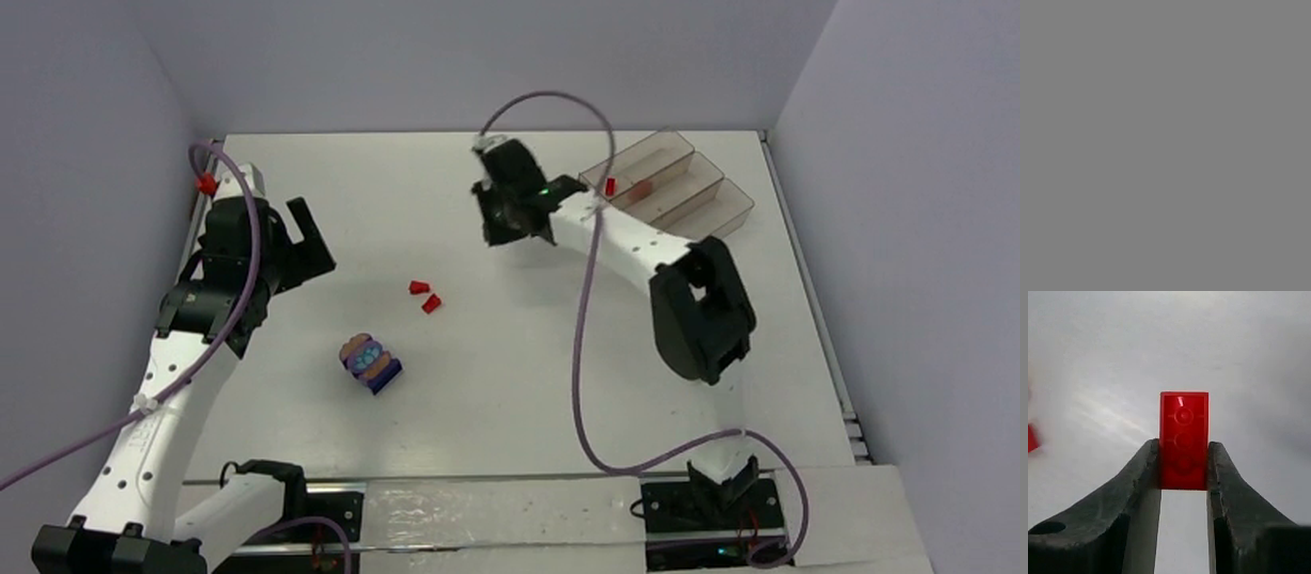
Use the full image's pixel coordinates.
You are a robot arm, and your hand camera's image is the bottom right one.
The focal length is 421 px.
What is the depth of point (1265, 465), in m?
0.239
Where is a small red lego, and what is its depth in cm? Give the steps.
Location: (1183, 436)
Edge pixels: (1183, 391), (1183, 488)
Span in the image = 488 − 391 = 97 px
Real span ≈ 3.4 cm
Depth = focal length × real span / span in the image = 421 × 3.4 / 97 = 14.8 cm
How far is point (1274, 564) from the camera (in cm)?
3.2
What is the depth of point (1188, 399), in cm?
14.8
